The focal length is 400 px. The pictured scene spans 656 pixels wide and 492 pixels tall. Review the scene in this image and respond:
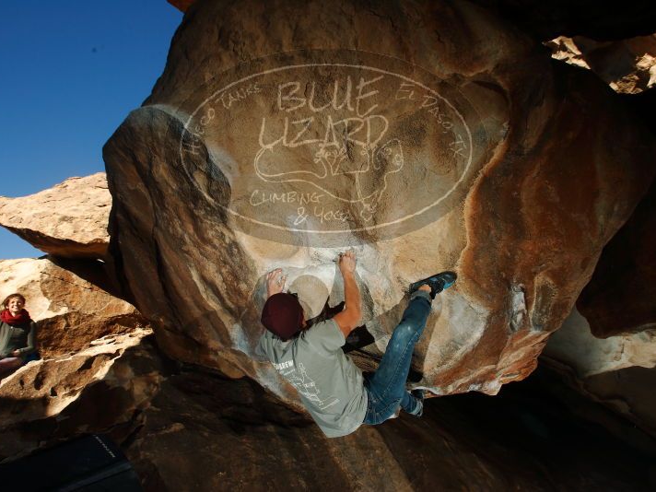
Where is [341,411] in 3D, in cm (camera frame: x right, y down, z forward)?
(7, 91, 218)

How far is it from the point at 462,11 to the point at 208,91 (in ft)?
3.84

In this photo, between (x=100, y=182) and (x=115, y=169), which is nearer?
(x=115, y=169)

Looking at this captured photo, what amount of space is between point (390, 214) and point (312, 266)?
0.51 metres

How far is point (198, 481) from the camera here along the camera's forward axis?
2458mm

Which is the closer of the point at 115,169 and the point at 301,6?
the point at 301,6

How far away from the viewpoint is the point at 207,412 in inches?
113

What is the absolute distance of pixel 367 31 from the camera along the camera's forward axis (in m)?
1.67

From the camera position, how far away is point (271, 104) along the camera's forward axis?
70.6 inches

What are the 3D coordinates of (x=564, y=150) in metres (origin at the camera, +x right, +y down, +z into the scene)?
(1.17, -0.47, 1.98)

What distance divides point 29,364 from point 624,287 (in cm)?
464

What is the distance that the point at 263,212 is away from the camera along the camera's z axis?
6.63ft

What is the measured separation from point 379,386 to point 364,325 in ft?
1.14

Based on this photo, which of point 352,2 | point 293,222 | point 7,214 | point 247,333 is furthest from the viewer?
point 7,214

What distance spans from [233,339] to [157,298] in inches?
25.8

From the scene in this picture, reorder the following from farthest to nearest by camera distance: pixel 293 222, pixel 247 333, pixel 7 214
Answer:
pixel 7 214
pixel 247 333
pixel 293 222

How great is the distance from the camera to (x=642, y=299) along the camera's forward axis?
2.54 m

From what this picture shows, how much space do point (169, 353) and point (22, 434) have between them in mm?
1073

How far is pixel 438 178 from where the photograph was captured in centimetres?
186

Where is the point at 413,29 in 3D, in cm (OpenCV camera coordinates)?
(36, -91, 168)

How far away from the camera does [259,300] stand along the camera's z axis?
7.31 feet

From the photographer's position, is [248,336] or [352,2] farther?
[248,336]

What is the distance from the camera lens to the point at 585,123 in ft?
6.60
